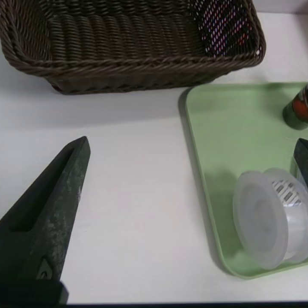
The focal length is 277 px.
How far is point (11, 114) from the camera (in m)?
0.35
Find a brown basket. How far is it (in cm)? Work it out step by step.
Location: (129, 68)
Edge pixels: (1, 47), (265, 47)
Apparent size = 265 − 1 = 264 px
Real size ≈ 29.3 cm
Depth = focal length × real size ÷ apparent size = 277 × 29.3 ÷ 264 = 30.7 cm
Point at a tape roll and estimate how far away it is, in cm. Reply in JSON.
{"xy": [275, 216], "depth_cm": 27.1}
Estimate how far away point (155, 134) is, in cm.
38.1
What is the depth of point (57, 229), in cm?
8.6
